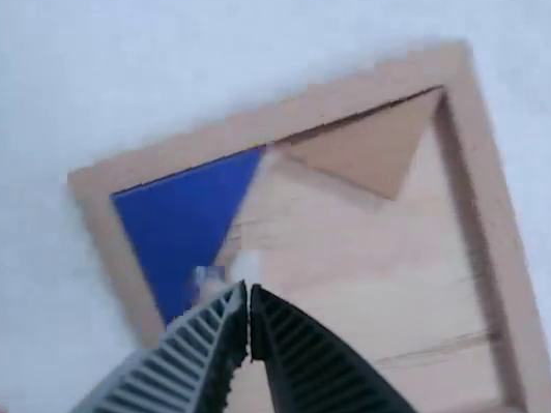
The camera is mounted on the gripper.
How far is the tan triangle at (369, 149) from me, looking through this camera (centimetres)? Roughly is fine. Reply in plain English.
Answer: The tan triangle at (369, 149) is at a depth of 14 centimeters.
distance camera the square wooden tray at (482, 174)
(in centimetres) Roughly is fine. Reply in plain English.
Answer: In this image, the depth of the square wooden tray at (482, 174) is roughly 14 centimeters.
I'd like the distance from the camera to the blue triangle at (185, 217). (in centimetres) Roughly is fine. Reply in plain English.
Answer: From where the picture was taken, the blue triangle at (185, 217) is about 14 centimeters away.
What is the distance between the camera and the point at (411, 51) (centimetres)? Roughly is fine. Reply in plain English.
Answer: From the lens, the point at (411, 51) is about 14 centimeters away.
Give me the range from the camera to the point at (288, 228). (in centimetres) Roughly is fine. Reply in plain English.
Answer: The z-distance from the camera to the point at (288, 228) is 15 centimeters.
